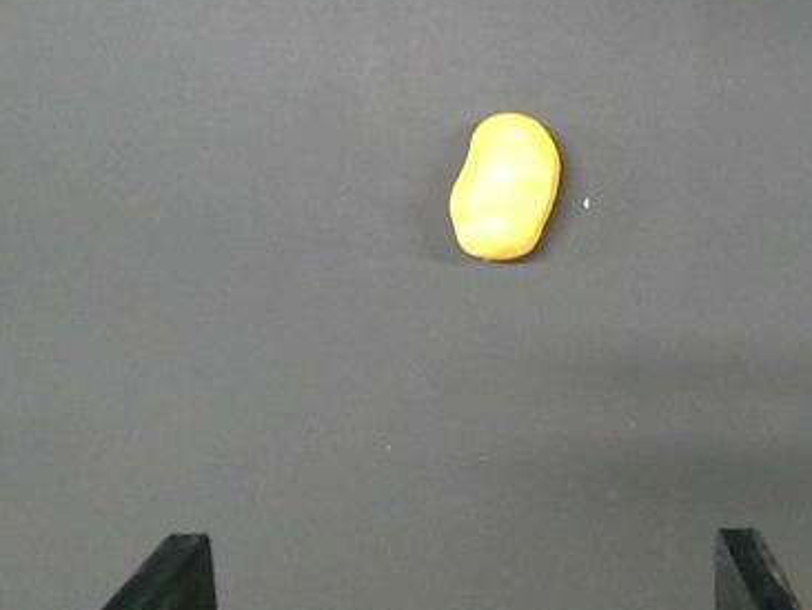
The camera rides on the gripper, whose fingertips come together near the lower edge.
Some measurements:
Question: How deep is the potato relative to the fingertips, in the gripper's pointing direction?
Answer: 37.4 cm

